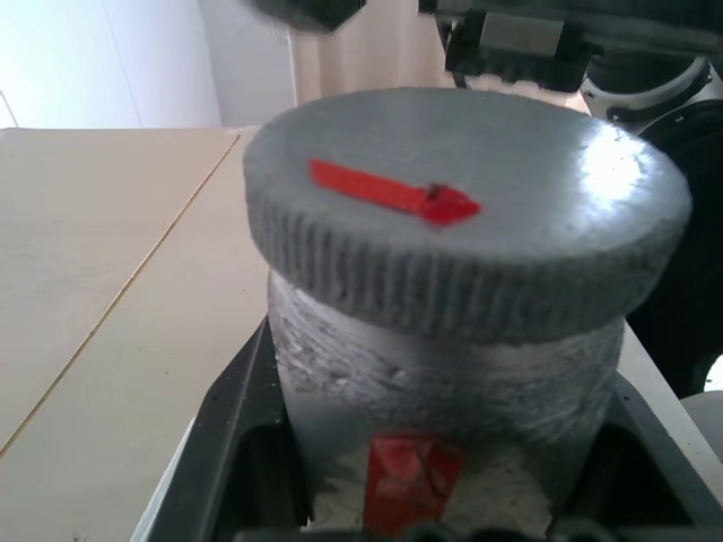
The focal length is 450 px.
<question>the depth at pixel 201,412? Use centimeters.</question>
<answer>6.2 cm.</answer>
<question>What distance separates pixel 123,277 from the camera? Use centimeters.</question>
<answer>37.6 cm.</answer>
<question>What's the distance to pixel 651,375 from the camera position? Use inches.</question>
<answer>10.6 in.</answer>
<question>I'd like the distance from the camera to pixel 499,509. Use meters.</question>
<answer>0.060 m.</answer>
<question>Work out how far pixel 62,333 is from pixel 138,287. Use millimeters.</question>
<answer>64 mm.</answer>
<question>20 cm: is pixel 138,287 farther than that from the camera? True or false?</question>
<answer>True.</answer>
